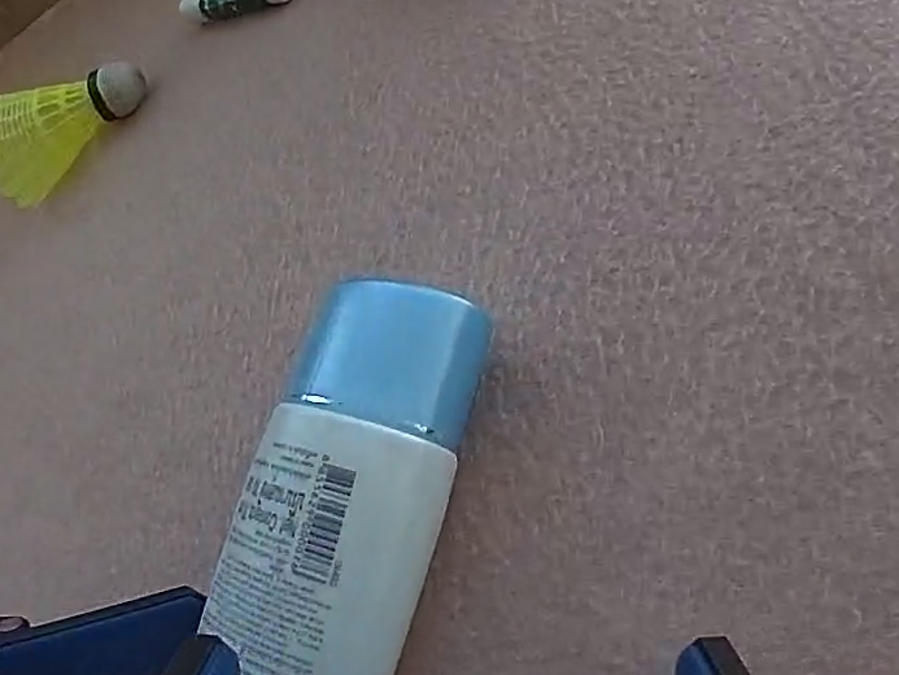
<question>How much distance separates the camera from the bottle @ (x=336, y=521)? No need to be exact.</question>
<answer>15 centimeters</answer>
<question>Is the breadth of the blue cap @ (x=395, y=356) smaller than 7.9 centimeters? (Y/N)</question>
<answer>Y</answer>
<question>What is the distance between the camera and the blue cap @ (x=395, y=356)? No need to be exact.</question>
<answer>15 centimeters</answer>
